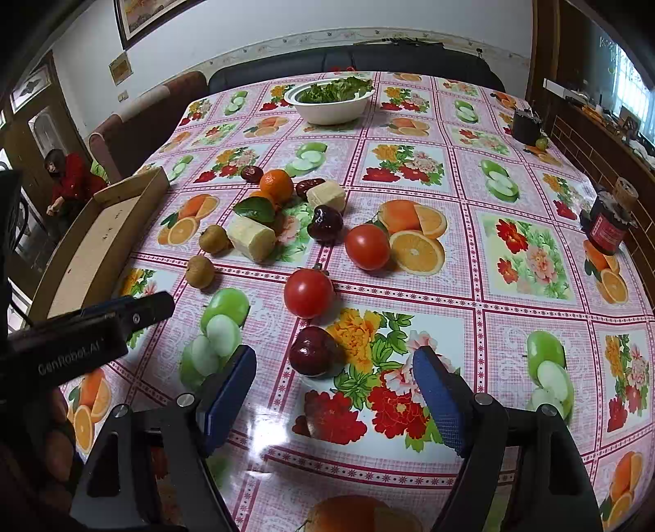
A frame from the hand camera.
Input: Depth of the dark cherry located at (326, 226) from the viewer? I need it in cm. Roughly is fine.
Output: 20cm
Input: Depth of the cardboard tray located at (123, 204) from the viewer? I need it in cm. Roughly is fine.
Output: 31cm
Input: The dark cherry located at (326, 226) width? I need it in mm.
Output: 25mm
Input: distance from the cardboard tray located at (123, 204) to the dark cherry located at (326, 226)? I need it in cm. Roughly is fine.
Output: 40cm
